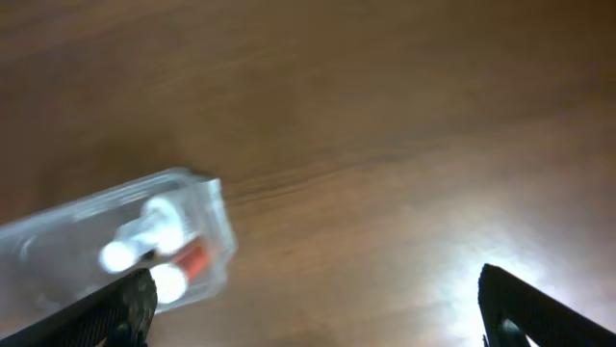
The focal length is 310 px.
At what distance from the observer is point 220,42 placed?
0.393 meters

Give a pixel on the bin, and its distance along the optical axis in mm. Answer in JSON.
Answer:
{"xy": [214, 253], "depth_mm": 359}

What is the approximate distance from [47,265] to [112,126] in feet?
0.692

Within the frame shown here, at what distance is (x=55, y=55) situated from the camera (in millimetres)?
405

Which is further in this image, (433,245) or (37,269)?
(37,269)

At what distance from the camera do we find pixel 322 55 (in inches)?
15.22

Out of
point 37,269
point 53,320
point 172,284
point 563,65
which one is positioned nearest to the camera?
point 53,320

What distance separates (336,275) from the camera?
1.313 feet

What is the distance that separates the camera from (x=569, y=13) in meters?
0.369

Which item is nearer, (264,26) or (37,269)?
(264,26)

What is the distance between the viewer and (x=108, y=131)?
1.333ft

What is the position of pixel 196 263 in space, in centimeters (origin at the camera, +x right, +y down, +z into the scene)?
(-10.9, 9.1, 31.3)

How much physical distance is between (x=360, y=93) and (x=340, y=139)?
6.2cm

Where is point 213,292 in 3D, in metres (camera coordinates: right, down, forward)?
(-0.121, 0.158, 0.411)

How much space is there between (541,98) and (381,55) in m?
0.201

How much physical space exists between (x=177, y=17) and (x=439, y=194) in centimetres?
39.8

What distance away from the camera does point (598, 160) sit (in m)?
0.376

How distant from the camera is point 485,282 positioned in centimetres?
9.0
